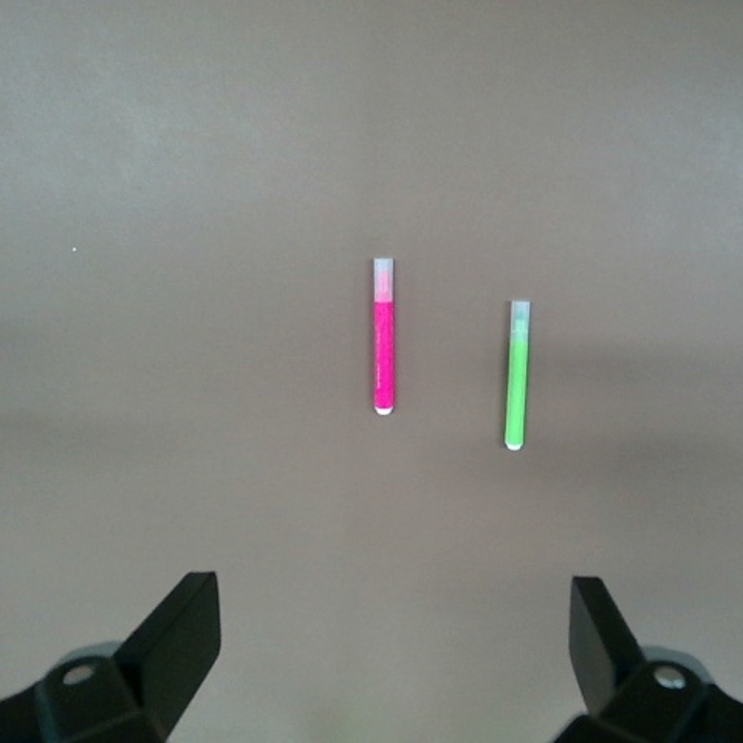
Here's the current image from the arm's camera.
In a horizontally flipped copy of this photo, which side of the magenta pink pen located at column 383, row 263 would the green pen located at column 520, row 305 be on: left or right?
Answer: left
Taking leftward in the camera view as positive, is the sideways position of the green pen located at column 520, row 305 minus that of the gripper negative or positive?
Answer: negative
